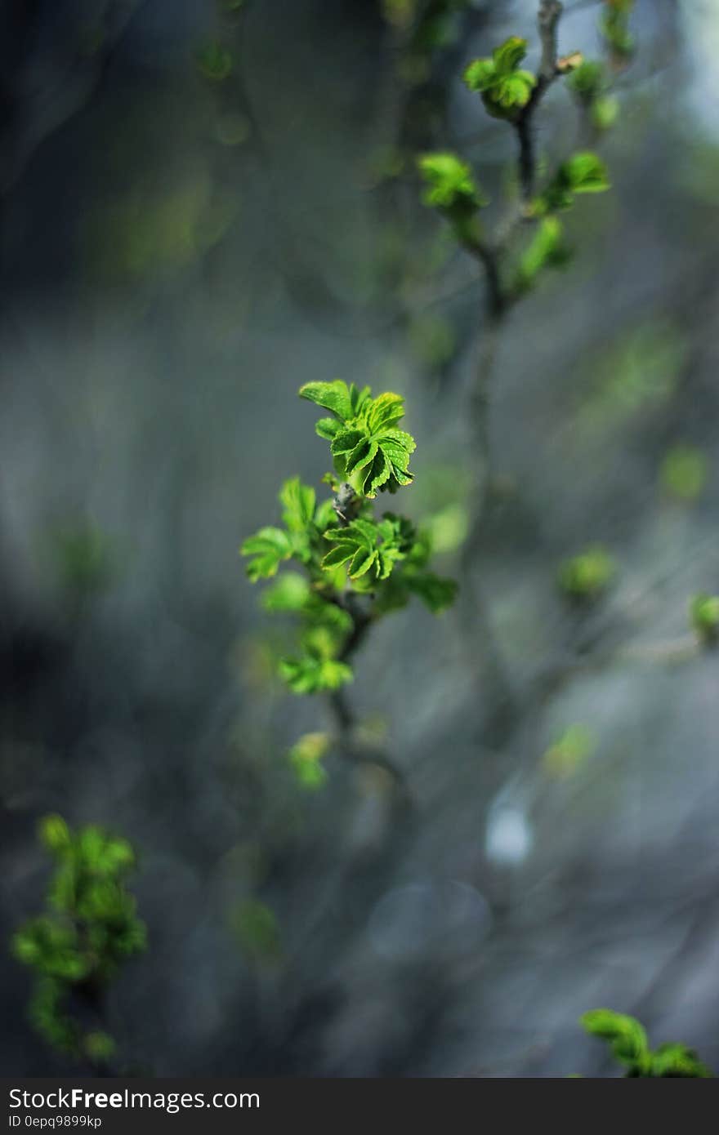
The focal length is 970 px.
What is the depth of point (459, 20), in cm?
28.8
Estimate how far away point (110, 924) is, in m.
0.218
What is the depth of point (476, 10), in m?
0.286
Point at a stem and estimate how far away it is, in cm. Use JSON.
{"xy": [346, 655], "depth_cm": 19.7}
